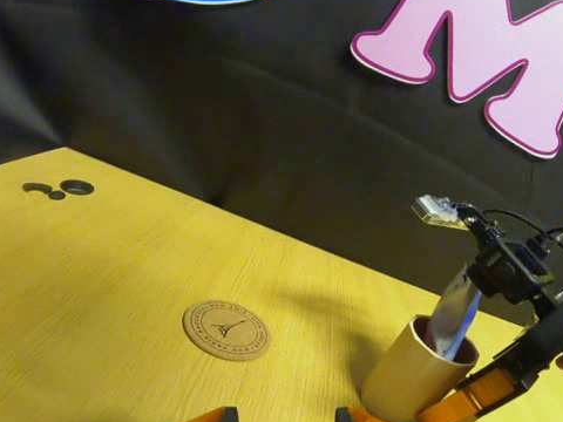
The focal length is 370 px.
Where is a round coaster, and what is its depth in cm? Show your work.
Pixel: (221, 324)
Endpoints: (184, 313), (267, 346)
Apparent size = √((267 − 184)² + (346 − 313)²) = 89 px
Real size ≈ 9.1 cm
Depth = focal length × real size / apparent size = 370 × 9.1 / 89 = 37.8 cm
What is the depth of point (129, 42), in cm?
44.3
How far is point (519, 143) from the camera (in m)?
0.46
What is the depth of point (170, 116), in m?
0.53
